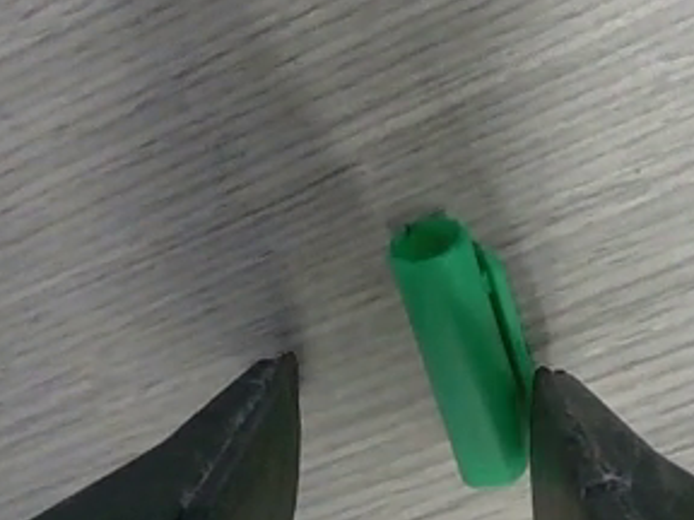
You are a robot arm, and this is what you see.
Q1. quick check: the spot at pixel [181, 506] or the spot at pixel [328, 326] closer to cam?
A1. spot at pixel [181, 506]

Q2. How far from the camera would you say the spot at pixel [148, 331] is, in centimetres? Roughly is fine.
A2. 15

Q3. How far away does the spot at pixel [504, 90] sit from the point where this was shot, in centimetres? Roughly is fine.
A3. 13

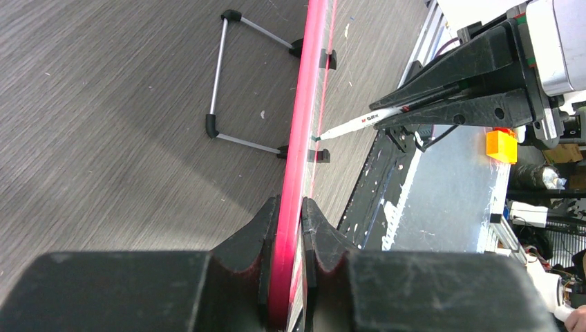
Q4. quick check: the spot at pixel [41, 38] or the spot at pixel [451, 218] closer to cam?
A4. spot at pixel [41, 38]

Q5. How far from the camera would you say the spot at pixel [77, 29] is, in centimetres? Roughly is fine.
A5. 26

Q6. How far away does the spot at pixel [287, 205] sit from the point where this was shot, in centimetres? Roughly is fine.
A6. 9

